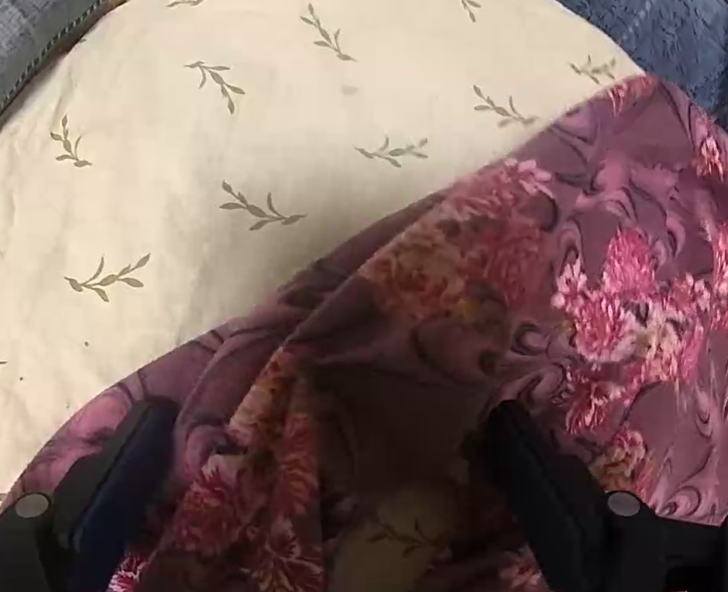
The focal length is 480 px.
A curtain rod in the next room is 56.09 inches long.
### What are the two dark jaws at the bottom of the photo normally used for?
They are used for gripping and picking things up.

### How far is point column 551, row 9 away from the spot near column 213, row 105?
5.4 inches

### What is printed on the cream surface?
Small leafy sprigs

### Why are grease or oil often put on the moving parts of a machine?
They reduce friction so the parts move smoothly and wear out more slowly.

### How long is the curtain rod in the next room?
The curtain rod is 56.09 inches long.

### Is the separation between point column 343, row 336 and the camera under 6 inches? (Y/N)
Y

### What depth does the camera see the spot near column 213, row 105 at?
4.7 inches

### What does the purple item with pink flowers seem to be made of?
Soft fabric

